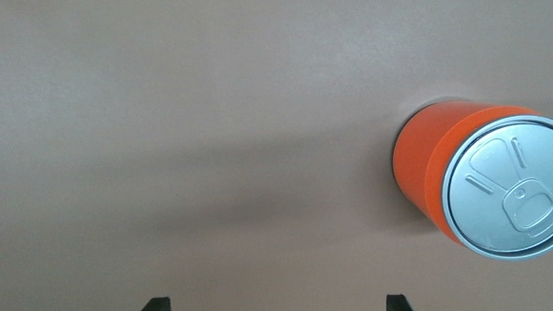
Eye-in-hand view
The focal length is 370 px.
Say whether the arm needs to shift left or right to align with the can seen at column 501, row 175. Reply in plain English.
Right for the can seen at column 501, row 175.

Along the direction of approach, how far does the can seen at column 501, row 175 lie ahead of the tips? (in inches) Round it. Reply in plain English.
About 9 in, forward only.

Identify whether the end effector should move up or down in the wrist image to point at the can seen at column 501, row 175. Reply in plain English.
Needs to go up.

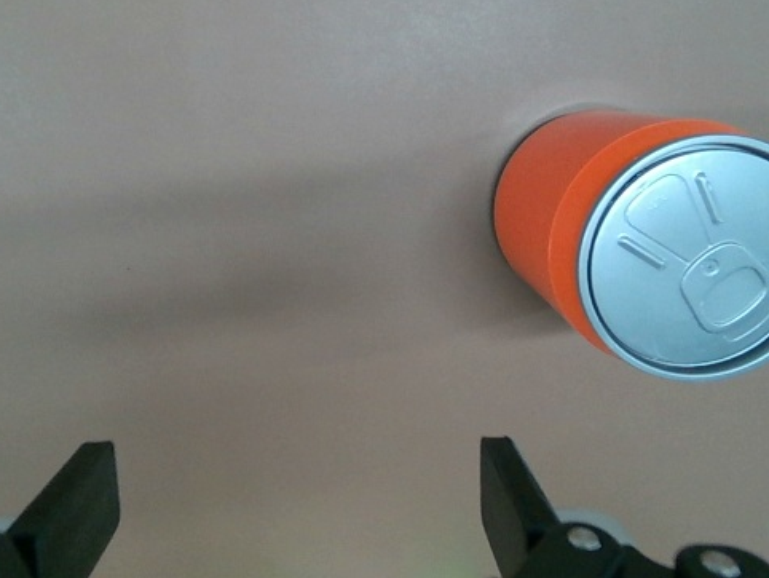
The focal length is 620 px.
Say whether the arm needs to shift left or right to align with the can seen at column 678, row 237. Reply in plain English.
Right for the can seen at column 678, row 237.

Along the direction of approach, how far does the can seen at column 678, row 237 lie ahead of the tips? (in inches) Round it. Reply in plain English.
About 9 in, forward only.

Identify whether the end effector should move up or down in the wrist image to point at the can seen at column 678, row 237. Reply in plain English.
Needs to go up.

